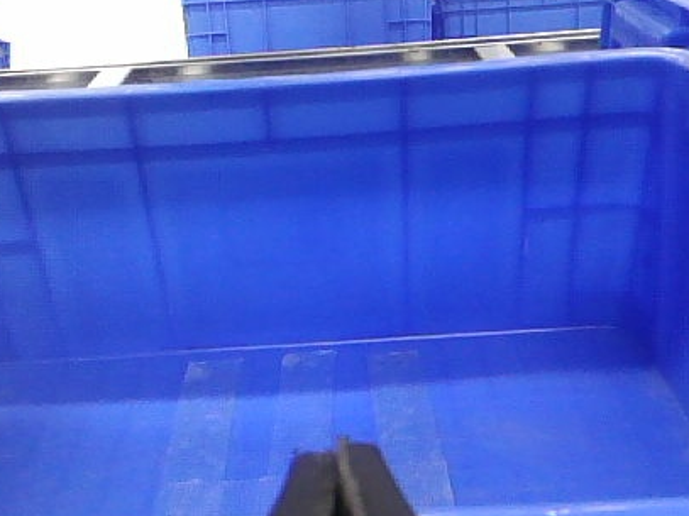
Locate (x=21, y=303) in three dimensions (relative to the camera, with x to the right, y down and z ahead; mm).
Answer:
(-184, 26, 471)

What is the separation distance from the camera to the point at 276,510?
9.4cm

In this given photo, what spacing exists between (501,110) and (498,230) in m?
0.068

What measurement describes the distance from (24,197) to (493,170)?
0.249 metres

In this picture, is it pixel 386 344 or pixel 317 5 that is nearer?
pixel 386 344

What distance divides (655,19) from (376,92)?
0.267 m

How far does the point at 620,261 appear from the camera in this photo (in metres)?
0.473

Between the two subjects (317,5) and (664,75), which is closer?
(664,75)

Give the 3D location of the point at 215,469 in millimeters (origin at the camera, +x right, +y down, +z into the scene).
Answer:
(-63, 103, 403)

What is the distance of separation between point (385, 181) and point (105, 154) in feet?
0.480

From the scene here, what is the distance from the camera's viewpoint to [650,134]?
43.7 centimetres

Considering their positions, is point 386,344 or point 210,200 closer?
point 210,200

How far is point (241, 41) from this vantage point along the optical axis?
4.810ft

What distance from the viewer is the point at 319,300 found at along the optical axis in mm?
476

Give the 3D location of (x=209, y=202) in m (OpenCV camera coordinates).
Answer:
(-0.072, -0.030, 0.445)

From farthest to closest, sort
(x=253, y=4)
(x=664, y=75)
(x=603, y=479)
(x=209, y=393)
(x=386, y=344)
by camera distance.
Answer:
(x=253, y=4)
(x=386, y=344)
(x=209, y=393)
(x=664, y=75)
(x=603, y=479)

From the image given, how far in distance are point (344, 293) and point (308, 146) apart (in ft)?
0.298

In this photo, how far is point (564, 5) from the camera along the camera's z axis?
1511 mm

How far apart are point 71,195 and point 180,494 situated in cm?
16.8

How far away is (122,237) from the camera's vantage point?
1.487ft

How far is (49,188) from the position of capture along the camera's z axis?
0.439 m

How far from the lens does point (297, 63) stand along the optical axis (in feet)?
3.570

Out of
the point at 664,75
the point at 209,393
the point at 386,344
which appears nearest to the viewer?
the point at 664,75
